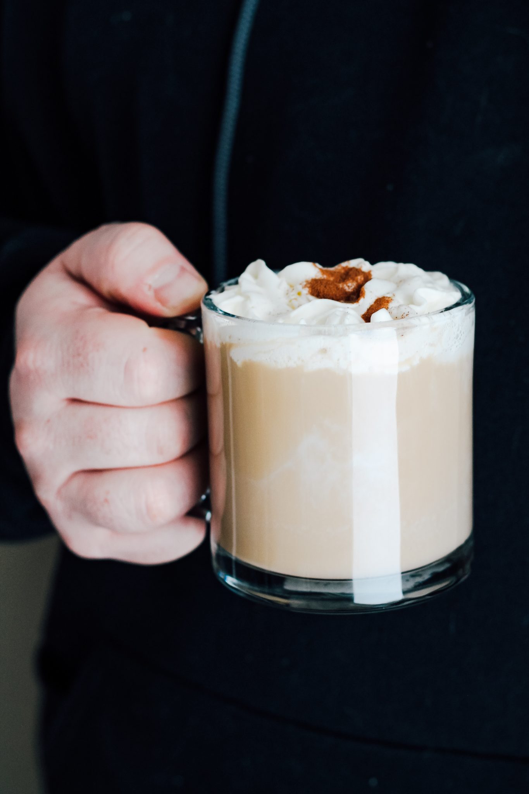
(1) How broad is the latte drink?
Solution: approx. 0.078 meters
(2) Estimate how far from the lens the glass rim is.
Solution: approx. 0.313 meters
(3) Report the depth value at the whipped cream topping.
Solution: approx. 0.335 meters
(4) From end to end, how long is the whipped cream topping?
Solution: approx. 0.076 meters
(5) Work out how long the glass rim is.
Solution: approx. 0.082 meters
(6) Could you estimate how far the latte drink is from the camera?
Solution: approx. 0.325 meters
